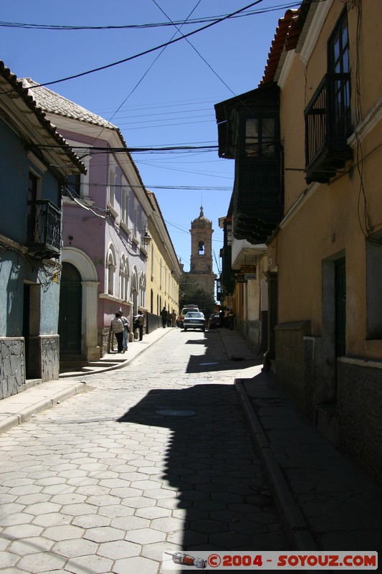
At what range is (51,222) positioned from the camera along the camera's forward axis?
11.7 m

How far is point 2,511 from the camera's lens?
4355 mm

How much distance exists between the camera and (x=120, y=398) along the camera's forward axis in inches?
426

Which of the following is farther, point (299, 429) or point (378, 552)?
point (299, 429)

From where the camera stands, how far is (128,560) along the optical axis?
11.5 ft

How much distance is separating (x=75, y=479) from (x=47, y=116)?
14.1 meters

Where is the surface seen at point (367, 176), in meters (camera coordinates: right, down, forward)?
(1.86, -1.16, 5.55)

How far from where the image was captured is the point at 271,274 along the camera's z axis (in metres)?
13.5

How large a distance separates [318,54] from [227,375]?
353 inches

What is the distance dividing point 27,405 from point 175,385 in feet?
14.7

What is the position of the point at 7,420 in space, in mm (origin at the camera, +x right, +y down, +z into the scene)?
(-2701, 1967, 7738)

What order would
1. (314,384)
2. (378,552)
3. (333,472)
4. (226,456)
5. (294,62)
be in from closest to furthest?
(378,552) → (333,472) → (226,456) → (314,384) → (294,62)

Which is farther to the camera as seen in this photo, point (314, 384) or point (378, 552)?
point (314, 384)

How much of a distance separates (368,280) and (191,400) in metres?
5.98

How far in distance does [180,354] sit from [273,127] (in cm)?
1162

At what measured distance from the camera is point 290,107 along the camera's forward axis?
1053 centimetres

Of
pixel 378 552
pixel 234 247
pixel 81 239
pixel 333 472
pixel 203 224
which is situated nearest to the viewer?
pixel 378 552

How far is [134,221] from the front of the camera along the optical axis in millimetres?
25578

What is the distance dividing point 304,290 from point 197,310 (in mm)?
44773

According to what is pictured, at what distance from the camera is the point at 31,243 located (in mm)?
10766

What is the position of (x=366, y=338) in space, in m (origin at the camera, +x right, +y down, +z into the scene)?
(1.83, 0.53, 5.47)

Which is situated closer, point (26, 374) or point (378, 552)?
point (378, 552)

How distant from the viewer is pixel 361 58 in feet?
19.0
